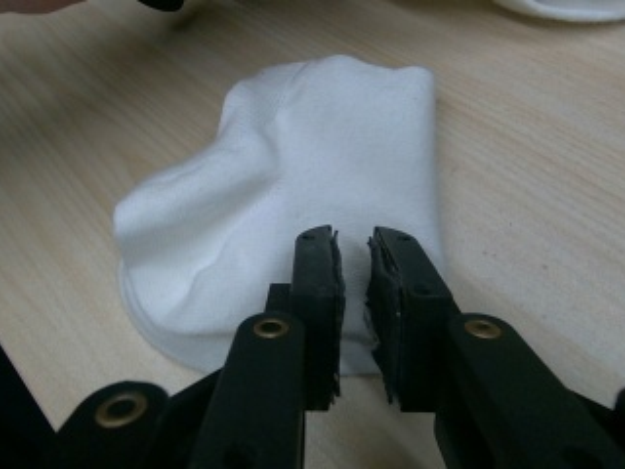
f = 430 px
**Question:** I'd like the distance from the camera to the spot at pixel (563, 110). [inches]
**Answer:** 5.0 inches

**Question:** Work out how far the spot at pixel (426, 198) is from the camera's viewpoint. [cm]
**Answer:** 11.1 centimeters

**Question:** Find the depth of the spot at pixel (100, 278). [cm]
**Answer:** 13.2 centimeters

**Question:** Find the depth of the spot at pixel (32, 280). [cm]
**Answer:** 13.7 centimeters

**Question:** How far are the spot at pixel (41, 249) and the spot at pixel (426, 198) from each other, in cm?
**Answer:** 12.4 centimeters

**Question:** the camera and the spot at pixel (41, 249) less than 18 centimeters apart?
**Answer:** yes

